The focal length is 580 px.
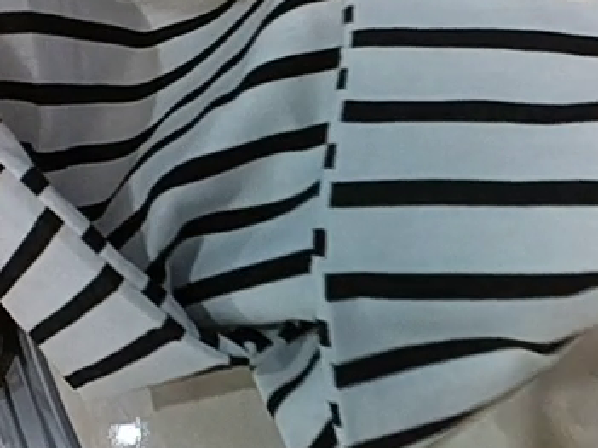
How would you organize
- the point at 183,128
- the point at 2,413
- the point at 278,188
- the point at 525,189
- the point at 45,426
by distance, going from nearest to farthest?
the point at 525,189
the point at 278,188
the point at 183,128
the point at 45,426
the point at 2,413

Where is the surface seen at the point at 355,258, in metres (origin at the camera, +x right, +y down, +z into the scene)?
(0.011, 0.007, 0.115)

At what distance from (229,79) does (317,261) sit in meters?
0.064

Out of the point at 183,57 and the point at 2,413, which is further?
the point at 2,413

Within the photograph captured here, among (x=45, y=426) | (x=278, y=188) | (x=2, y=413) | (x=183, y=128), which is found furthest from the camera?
(x=2, y=413)

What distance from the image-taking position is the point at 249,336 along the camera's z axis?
14.5 cm

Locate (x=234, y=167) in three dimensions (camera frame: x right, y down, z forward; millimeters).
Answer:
(-16, -14, 147)

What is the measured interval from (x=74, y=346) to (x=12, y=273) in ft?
0.084

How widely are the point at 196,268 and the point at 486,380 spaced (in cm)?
7.7

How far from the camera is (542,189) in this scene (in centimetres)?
10.7

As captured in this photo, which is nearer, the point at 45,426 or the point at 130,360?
the point at 130,360

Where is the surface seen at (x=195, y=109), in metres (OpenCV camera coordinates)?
(-0.030, -0.032, 0.163)

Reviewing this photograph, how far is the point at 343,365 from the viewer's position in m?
0.116

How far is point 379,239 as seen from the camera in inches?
4.50

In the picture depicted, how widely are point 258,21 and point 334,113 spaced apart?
0.049 meters

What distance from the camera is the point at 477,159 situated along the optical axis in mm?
113

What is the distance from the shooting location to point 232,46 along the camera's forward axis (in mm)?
162

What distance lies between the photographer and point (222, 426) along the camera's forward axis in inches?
7.41

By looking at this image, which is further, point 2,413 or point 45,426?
point 2,413

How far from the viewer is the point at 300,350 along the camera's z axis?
0.486 feet

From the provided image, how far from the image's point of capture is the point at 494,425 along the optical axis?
0.434ft

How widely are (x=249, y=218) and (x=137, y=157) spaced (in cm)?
5.7

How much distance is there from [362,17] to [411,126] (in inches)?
1.23
